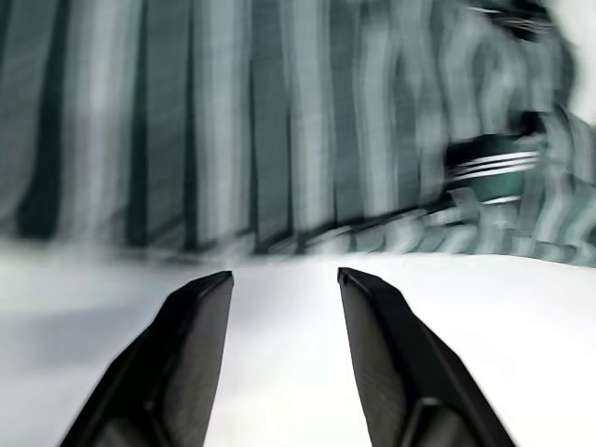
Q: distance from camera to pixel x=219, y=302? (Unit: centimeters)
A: 8.7 centimeters
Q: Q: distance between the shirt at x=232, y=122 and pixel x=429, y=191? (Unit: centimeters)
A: 12.6 centimeters
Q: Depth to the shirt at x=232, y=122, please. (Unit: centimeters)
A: 13.7 centimeters
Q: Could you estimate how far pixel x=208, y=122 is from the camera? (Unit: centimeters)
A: 13.2 centimeters
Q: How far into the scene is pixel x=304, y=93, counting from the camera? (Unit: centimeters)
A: 15.4 centimeters
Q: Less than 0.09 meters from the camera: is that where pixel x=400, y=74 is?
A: no
